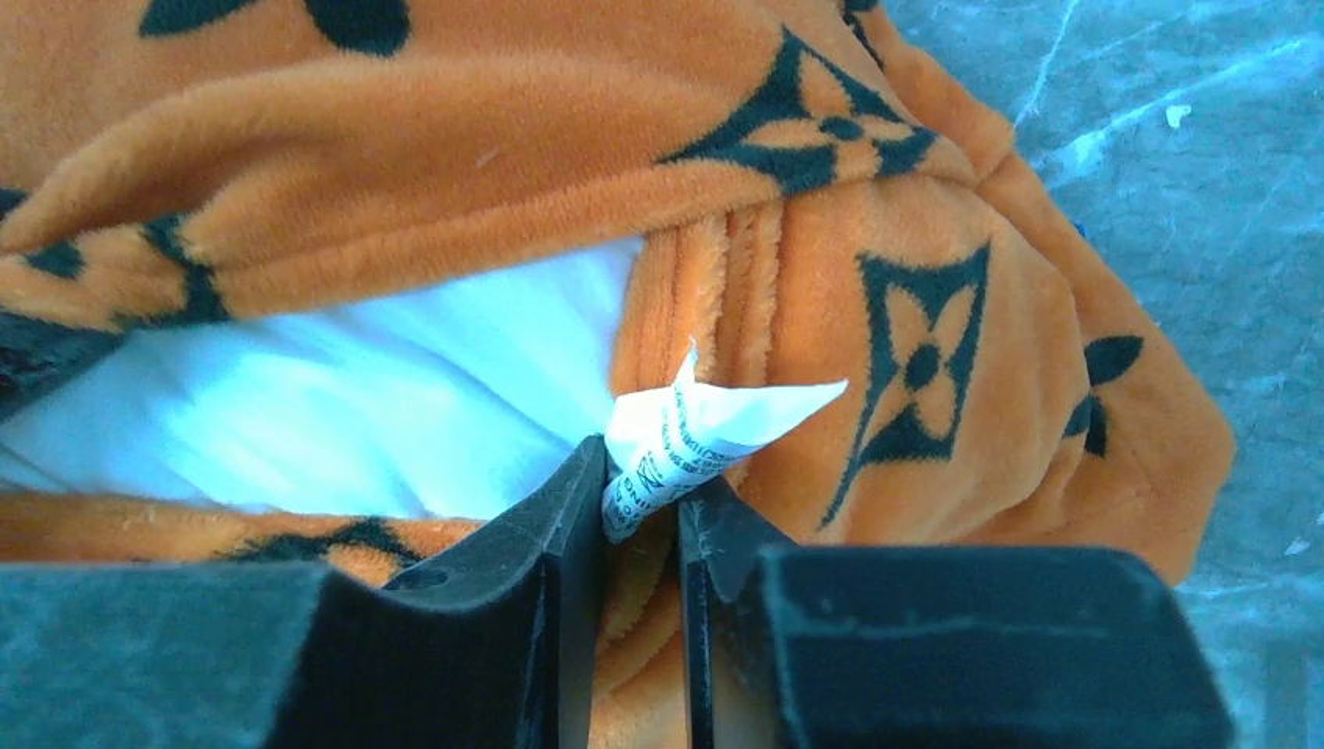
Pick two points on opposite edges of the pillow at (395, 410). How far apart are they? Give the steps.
True size ≈ 12.6 cm
Opposite edges: (12, 481), (606, 371)
Size in pixels = √((606 - 12)² + (481 - 371)²) = 604 px
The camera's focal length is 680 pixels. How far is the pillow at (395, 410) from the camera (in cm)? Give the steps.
Depth = focal length × true size / size in pixels = 680 × 12.6 / 604 = 14.2 cm
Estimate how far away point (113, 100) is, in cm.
12.7
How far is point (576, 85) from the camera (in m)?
0.121
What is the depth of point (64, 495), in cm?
14.0
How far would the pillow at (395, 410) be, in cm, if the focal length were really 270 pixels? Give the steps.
Depth = focal length × true size / size in pixels = 270 × 12.6 / 604 = 5.6 cm
